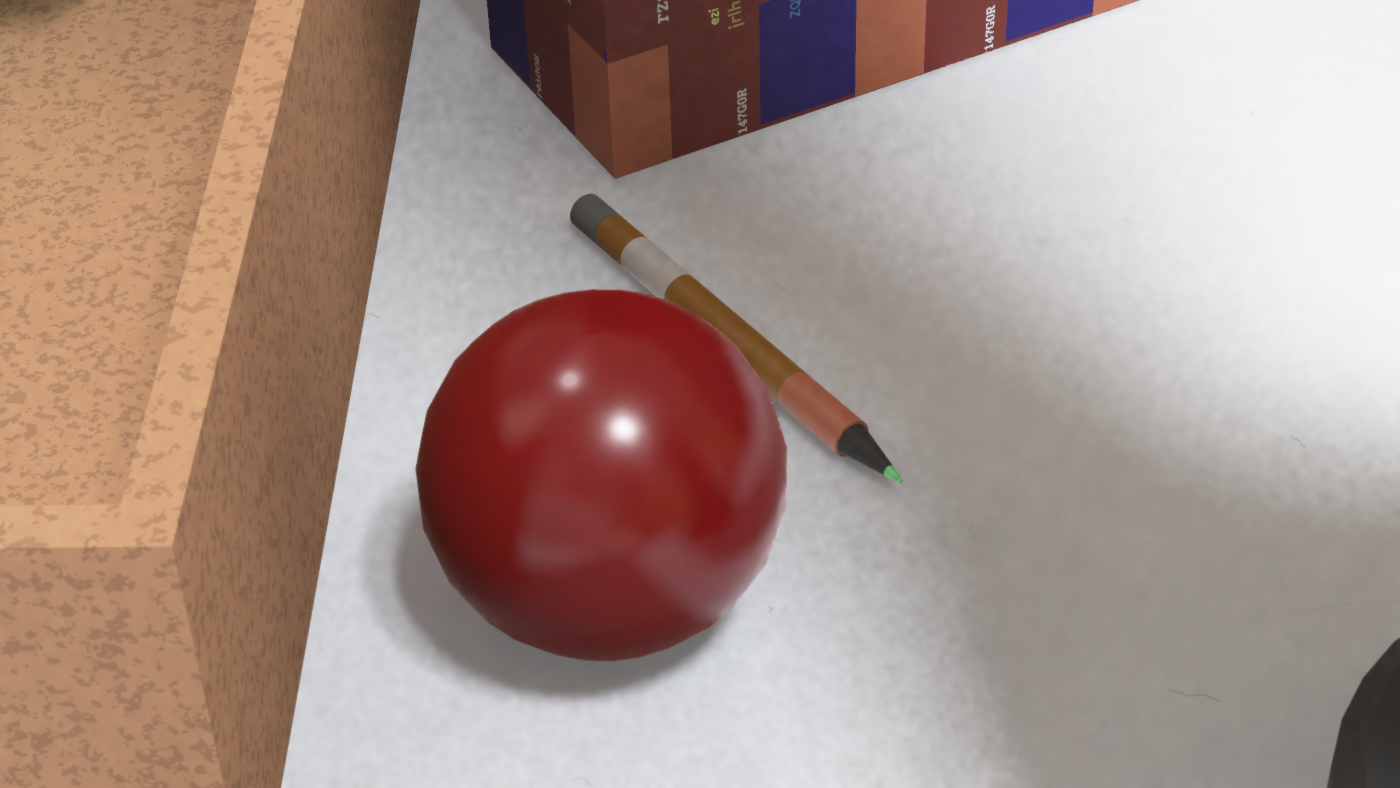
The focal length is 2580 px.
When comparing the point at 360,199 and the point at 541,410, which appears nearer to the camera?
the point at 541,410

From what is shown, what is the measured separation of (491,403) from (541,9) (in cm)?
15.4

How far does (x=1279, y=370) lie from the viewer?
45.5cm

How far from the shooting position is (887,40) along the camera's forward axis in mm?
519

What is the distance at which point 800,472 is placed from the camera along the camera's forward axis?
0.437 meters

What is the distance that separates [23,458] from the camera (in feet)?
1.447

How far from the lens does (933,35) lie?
524 mm

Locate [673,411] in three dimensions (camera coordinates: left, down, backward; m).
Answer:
(0.004, 0.003, -0.371)

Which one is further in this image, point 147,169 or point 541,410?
point 147,169

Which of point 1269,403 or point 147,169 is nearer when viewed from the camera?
point 1269,403

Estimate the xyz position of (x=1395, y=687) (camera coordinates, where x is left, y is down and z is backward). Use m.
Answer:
(-0.094, 0.040, -0.349)

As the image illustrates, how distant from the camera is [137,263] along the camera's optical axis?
1.583 feet

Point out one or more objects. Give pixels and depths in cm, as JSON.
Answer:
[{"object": "ball", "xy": [602, 474], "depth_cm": 36.7}]

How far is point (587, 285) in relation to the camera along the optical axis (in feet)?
1.571

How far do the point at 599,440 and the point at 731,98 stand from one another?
0.507ft

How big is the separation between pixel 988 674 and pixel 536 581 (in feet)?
0.247

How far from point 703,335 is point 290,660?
0.266 ft

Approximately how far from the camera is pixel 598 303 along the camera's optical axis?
1.258 ft
